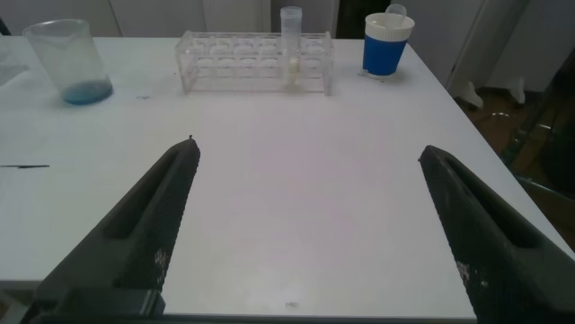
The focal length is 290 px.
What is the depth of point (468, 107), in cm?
169.7
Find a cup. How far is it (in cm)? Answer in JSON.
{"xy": [386, 40], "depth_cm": 46.1}
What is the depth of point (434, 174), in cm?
10.3
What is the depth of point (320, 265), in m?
0.261
